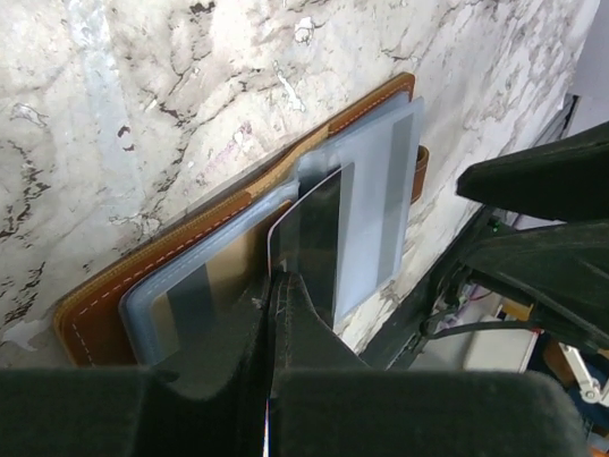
Find the depth of pixel <220, 254>. [cm] Leave out the unit.
12.9
Is pixel <606, 195> nearer the camera than pixel <113, 5> is? Yes or no?
no
Relative to the camera, is pixel <286, 120> nearer than pixel <592, 69>? Yes or no?
yes
Please tell me the depth of pixel <227, 365> as seen from the camera. [cm] Leave out the unit.
7.8
distance from camera to pixel <242, 138>, in cm? Leave out the unit.
13.1
